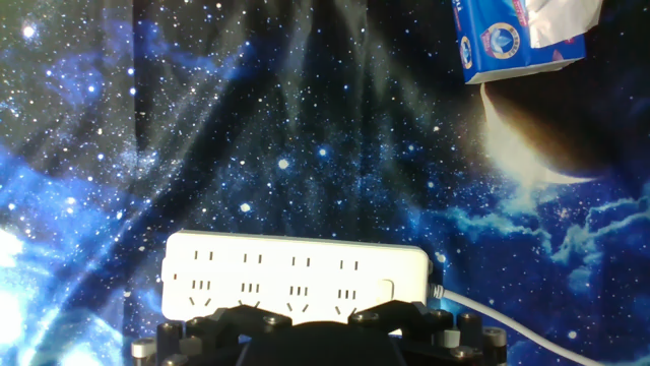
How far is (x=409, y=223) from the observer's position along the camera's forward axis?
1.353ft

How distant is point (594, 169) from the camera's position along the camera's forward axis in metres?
0.415

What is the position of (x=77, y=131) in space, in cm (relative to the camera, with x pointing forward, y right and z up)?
(40.7, -22.1, 4.2)

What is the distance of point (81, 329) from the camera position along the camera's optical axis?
407 mm

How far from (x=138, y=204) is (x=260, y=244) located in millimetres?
117

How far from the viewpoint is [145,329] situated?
1.337 feet

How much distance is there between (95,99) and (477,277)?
375 millimetres

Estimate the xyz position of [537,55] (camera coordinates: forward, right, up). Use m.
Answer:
(0.373, 0.170, 0.100)

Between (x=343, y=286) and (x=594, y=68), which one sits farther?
(x=594, y=68)

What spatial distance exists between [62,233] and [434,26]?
377 millimetres

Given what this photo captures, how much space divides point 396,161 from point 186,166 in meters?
0.187

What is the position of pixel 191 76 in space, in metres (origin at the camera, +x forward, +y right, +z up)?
(0.409, -0.121, 0.091)

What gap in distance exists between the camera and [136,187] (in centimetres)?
40.7

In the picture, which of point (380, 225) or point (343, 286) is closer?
point (343, 286)

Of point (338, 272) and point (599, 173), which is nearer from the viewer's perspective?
point (338, 272)

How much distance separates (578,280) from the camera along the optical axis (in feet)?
1.365

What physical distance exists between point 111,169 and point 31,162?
7.0 cm

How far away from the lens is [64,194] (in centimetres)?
40.7

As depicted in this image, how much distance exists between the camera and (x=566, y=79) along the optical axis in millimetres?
414

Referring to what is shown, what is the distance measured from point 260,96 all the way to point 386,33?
126 millimetres

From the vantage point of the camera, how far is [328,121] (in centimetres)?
41.1
